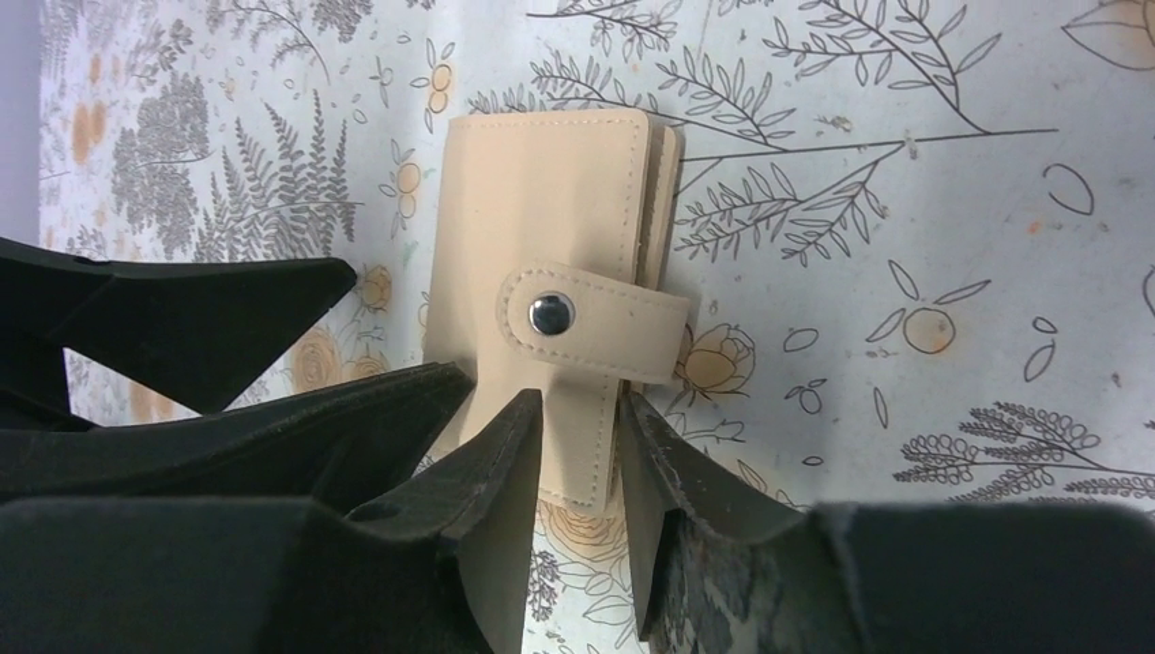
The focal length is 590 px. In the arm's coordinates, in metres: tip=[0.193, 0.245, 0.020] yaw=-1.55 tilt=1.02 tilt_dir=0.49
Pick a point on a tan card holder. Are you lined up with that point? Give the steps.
Tan card holder: at (559, 176)
Spot straight below the gripper: (591, 403)
Offset right in the image ~ -0.008 m
Offset up in the image ~ 0.059 m
Image right, in the arm's axes = (cos(yaw), sin(yaw)) = (cos(-1.55), sin(-1.55)) = (0.021, -1.000)
Image up, in the arm's axes = (-sin(yaw), cos(yaw)) = (1.000, 0.021)
Move = offset right * image right + offset up * image up = -0.008 * (0.021, -1.000) + 0.059 * (1.000, 0.021) = (0.059, 0.009) m
New position = tip + move = (0.193, 0.245) + (0.059, 0.009) = (0.252, 0.254) m
Distance to move = sqrt(0.059**2 + 0.009**2) = 0.060 m
Lined up (within 0.02 m)? 0.060 >= 0.02, so no
